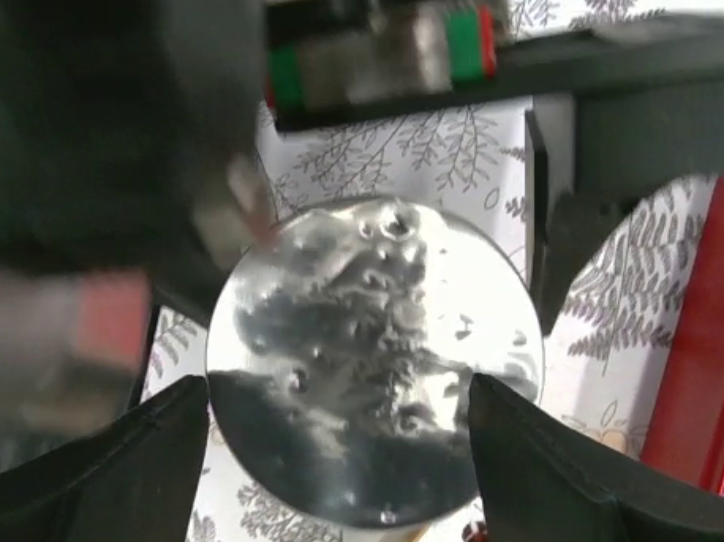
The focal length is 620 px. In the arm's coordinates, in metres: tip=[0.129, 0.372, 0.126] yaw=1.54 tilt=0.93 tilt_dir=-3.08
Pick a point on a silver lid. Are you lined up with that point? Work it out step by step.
Silver lid: pixel (354, 326)
Where the gripper would land, going straight down: (338, 389)
Gap right in the image: about 0.004 m
Gap up in the image: about 0.015 m
Image right, in the arm's axes = (cos(yaw), sin(yaw)) = (cos(1.54), sin(1.54)) = (0.031, 1.000)
Image up, in the arm's axes = (-sin(yaw), cos(yaw)) = (-1.000, 0.031)
Move = gap right * image right + gap up * image up = 0.004 * (0.031, 1.000) + 0.015 * (-1.000, 0.031) = (-0.015, 0.004) m
Goal = tip + move = (0.129, 0.372) + (-0.015, 0.004) = (0.114, 0.376) m
Length of the move = sqrt((-0.015)^2 + 0.004^2) = 0.016 m
Lined up (within 0.02 m)? 0.016 < 0.02, so yes
